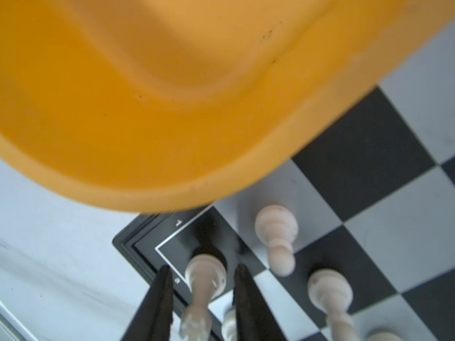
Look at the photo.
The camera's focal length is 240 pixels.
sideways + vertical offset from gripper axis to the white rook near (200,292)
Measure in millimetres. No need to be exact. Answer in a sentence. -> To line the gripper up with the white rook near (200,292), it should move 1 millimetre to the right and 4 millimetres down.
